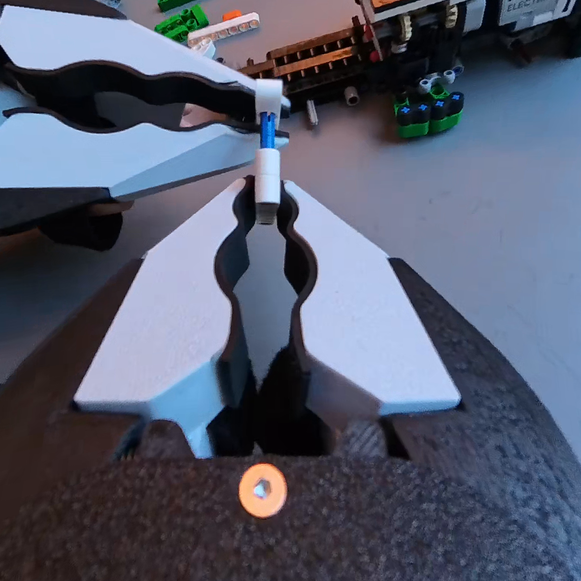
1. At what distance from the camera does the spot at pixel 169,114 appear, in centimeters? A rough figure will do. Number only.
16
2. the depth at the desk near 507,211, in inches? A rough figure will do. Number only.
7
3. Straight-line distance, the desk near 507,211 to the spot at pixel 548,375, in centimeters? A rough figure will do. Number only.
7
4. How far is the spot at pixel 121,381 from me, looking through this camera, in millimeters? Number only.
69
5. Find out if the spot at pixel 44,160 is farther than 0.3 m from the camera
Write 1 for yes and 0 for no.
0
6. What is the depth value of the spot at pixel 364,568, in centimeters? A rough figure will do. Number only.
5
